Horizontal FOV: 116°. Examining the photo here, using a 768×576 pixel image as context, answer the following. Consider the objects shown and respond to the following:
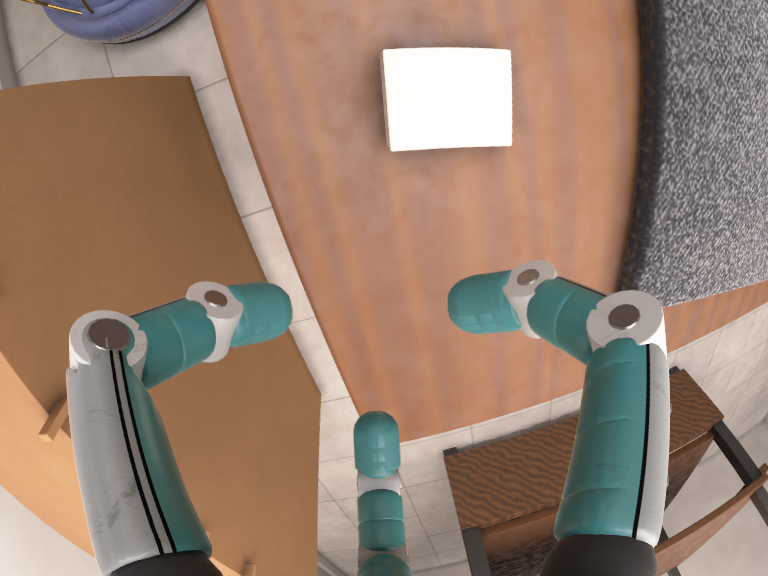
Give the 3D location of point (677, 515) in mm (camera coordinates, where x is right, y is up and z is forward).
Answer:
(2635, -2043, 2250)

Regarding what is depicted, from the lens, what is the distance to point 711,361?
5.585ft

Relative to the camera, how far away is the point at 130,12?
0.578 metres

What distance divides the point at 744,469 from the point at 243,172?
232.9 centimetres

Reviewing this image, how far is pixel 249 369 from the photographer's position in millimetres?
870

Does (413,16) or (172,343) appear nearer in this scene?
(172,343)

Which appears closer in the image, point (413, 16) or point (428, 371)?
point (413, 16)

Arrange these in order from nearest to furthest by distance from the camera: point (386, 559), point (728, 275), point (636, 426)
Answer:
point (636, 426), point (386, 559), point (728, 275)

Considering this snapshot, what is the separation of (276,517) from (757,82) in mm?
1141

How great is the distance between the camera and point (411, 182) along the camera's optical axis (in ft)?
1.054

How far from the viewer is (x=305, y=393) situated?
49.03 inches

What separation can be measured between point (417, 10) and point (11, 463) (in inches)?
30.96

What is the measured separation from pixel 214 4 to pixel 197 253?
2.003 feet

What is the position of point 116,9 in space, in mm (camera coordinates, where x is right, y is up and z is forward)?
(-610, 635, 546)

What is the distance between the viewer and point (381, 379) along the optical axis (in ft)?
1.416

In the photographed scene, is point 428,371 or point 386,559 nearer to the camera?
point 386,559

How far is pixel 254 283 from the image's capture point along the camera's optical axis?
11.2 centimetres

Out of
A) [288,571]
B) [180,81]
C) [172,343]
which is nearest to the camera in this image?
[172,343]

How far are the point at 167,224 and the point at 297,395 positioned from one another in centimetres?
70.6

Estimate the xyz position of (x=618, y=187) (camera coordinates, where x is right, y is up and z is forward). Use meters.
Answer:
(0.246, 0.105, 0.337)

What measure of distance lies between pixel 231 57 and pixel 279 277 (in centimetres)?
95.8

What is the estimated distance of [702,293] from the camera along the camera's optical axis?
38.0 cm

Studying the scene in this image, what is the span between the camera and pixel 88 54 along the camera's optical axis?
0.735 metres
